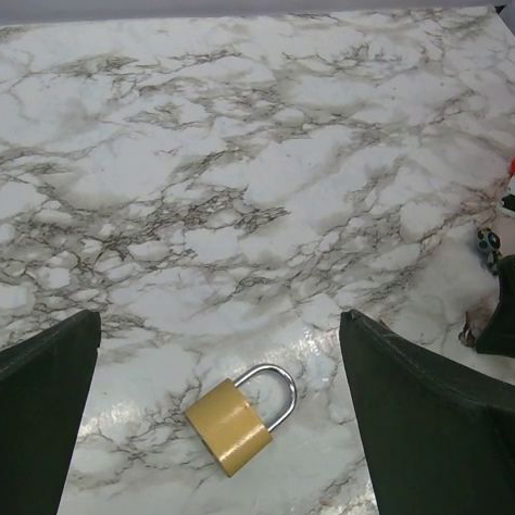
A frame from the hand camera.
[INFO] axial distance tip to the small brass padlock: 2 inches.
